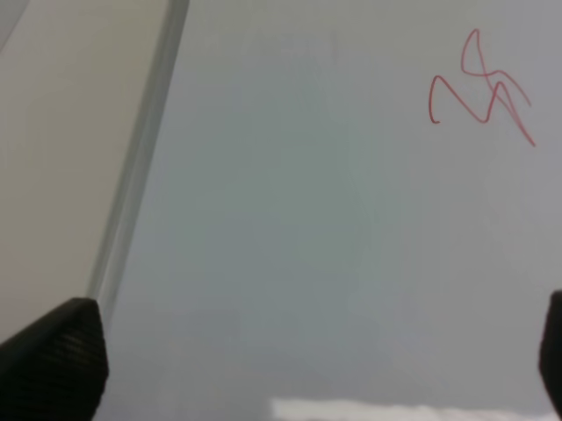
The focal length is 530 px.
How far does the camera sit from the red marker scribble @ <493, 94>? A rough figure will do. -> 49 centimeters
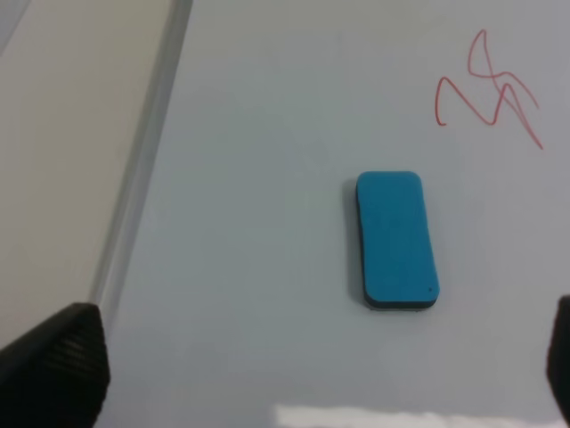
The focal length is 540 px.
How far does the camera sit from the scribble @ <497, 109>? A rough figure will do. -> 48 centimeters
